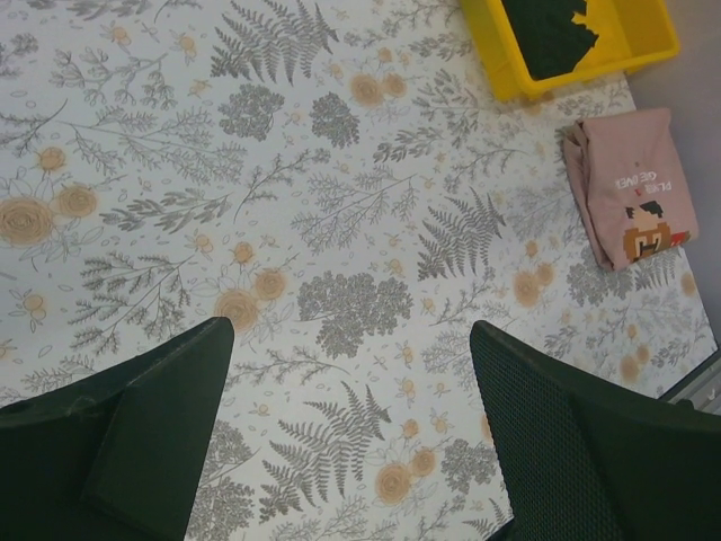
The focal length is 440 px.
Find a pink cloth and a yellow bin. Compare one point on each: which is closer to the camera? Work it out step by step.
Pink cloth: pixel (626, 179), depth ≈ 63.6 cm
Yellow bin: pixel (634, 28), depth ≈ 71.6 cm
Depths: 63.6 < 71.6
Answer: pink cloth
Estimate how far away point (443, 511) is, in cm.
47.1
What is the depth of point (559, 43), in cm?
58.0
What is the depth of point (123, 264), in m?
0.373
